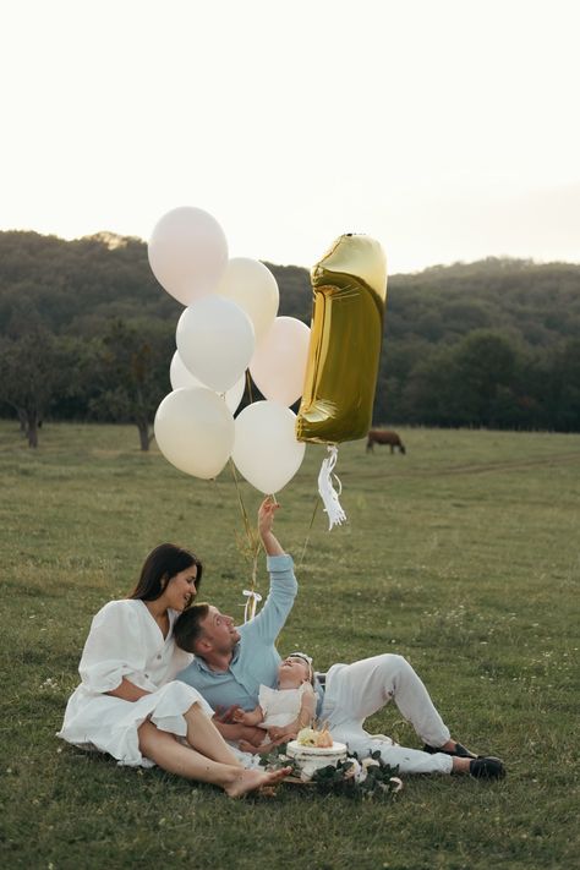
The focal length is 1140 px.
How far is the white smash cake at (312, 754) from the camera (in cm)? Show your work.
Opposite edges: (299, 776), (346, 745)
Actual size ≈ 28.4 cm
Size in pixels = sqrt((346 - 299)^2 + (776 - 745)^2) = 56 px
Depth = focal length * actual size / size in pixels = 1140 * 28.4 / 56 = 578.1 cm
